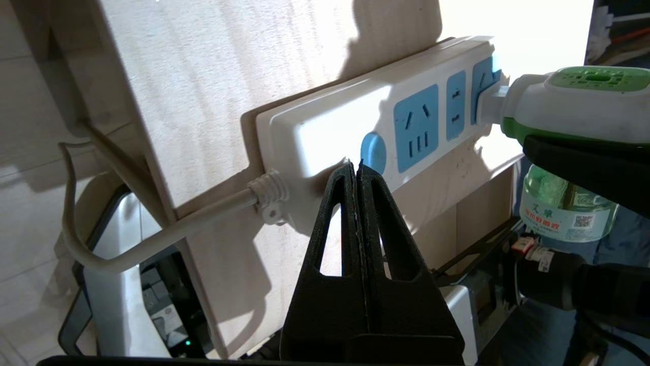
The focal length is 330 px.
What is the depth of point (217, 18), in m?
0.115
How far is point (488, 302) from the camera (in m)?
0.484
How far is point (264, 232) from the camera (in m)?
0.145
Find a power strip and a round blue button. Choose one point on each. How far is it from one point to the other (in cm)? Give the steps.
Power strip: pixel (393, 117), depth ≈ 15.1 cm
Round blue button: pixel (373, 145), depth ≈ 14.3 cm
Difference in the image plane ≈ 1.8 cm
Depth difference = 15.1 − 14.3 = 0.8 cm
Distance = √(difference in the image plane² + depth difference²) = √(1.8² + 0.8²) = 2.0 cm
